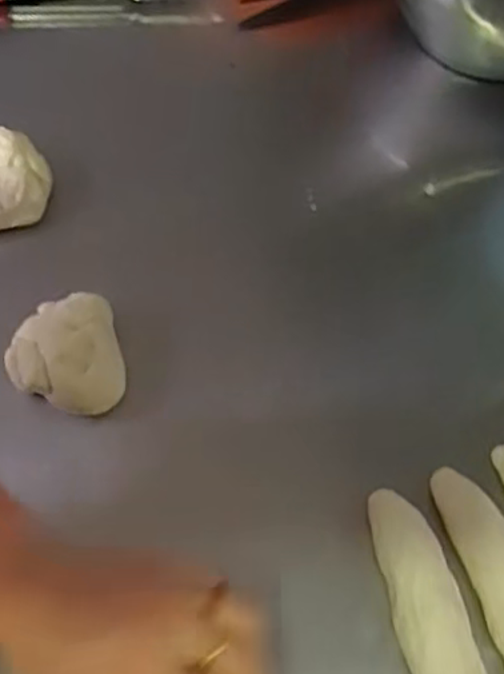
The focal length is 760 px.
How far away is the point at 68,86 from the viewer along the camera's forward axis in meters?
0.751

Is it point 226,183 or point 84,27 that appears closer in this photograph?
point 84,27

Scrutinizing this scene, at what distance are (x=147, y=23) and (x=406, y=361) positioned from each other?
17.40 inches

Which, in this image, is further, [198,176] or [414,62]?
[198,176]

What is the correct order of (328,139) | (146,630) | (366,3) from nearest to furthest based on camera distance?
(146,630) → (366,3) → (328,139)

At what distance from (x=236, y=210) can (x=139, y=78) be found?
173 mm

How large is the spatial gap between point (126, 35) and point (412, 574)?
55.8 cm

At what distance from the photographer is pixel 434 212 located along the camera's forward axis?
79.7 centimetres

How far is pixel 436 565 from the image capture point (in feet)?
1.460

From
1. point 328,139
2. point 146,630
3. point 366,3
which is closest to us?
point 146,630

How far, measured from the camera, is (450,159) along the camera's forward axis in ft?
2.498

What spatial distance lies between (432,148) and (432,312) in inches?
7.10

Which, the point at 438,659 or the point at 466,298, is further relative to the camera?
the point at 466,298

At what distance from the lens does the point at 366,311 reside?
85.4cm

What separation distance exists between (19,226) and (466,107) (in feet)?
1.399

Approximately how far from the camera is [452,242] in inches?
31.45

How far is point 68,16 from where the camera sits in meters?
0.711

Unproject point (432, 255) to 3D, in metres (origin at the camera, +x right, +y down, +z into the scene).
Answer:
(0.198, -0.089, 0.814)

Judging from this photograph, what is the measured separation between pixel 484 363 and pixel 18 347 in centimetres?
50.2

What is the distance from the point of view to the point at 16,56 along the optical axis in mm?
728

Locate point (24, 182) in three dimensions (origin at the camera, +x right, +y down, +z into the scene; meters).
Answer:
(-0.165, -0.113, 0.561)

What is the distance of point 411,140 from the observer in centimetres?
76.9

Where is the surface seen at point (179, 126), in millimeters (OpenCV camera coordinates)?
(-75, -221, 792)
